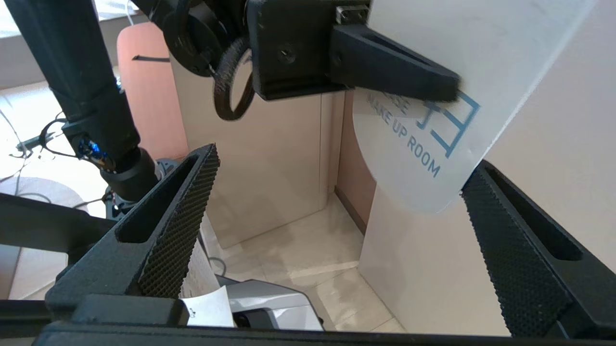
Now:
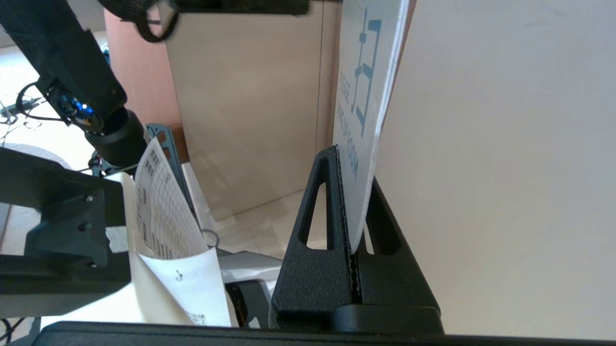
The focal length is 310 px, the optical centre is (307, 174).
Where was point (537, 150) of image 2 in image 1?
[527, 180]
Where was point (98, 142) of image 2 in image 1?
[112, 179]
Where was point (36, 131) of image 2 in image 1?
[50, 164]
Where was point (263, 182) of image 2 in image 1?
[269, 210]
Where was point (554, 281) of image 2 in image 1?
hidden
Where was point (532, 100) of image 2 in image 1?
[518, 134]
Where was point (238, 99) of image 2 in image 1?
[243, 132]
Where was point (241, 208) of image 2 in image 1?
[247, 236]
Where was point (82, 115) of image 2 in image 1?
[97, 155]
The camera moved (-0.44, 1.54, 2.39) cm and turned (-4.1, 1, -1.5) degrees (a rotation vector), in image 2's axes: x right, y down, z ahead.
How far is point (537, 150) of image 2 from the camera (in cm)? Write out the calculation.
Match in image 1: (527, 180)
Lens distortion: small
With the camera's turn undone = (527, 180) rotated by (4.1, -1, 1.5) degrees = (519, 163)
Disparity in x = 519 − 537 = -18 px
Pixels from centre = 519 − 307 = 212 px
Depth = (focal length × move right − pixels from centre × move ahead) / disparity = (310 × (-0.44) − 212 × 2.39) / (-18) = (-136.4 − 506.68) / (-18) = -643.08 / (-18) = 35.7 cm
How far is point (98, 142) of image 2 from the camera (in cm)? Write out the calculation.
Match in image 1: (112, 179)
Lens distortion: small
With the camera's turn undone = (112, 179) rotated by (4.1, -1, 1.5) degrees = (104, 151)
Disparity in y = 151 − 142 = 9 px, too small to triangulate
Depth ≈ 46.4 cm
